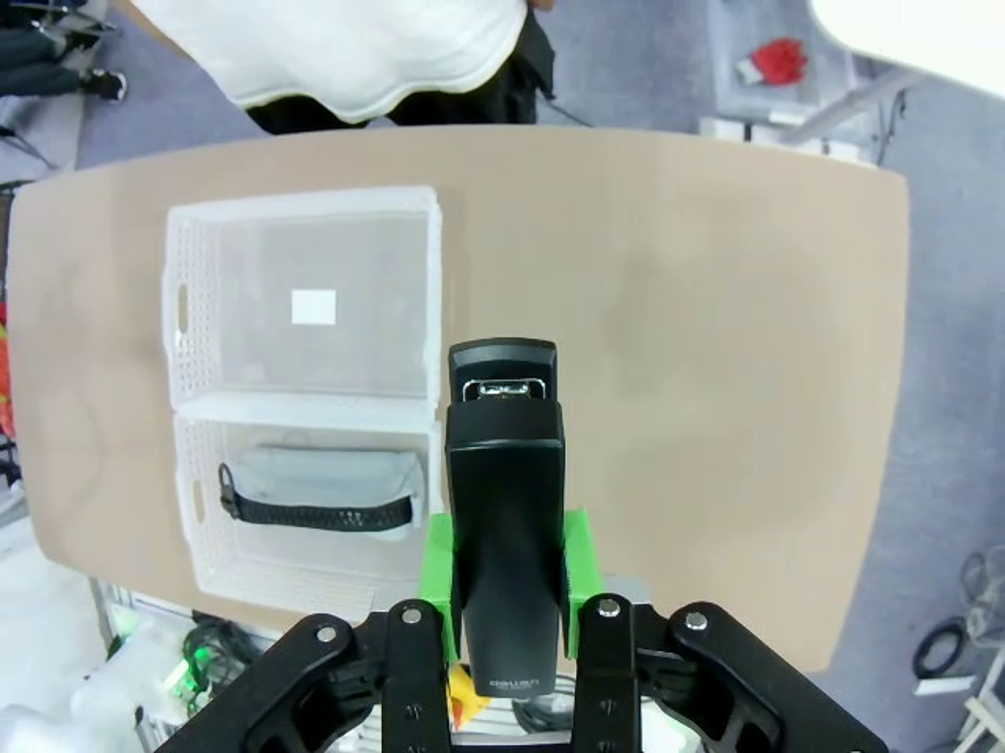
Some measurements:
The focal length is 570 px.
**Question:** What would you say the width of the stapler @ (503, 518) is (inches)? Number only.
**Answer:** 1.0

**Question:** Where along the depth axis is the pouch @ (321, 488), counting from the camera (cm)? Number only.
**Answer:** 56.9

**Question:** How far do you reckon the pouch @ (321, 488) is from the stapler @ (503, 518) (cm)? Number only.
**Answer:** 49.1

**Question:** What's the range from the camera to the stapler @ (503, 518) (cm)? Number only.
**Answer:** 12.3

